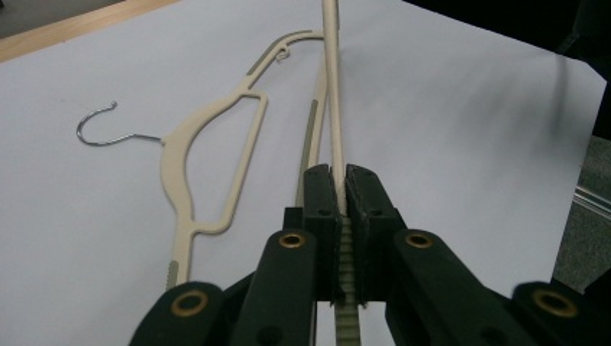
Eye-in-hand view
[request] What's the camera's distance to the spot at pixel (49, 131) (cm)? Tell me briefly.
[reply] Maybe 25.7 cm.
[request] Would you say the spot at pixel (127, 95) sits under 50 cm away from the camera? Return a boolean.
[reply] True
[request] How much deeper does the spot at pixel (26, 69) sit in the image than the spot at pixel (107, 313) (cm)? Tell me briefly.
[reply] My estimate is 13.2 cm.
